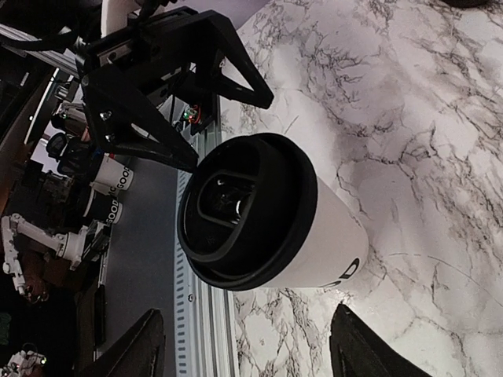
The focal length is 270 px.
The black lid at column 248, row 203 within 90 millimeters of the fingers' ends? Reply YES or NO.
=> YES.
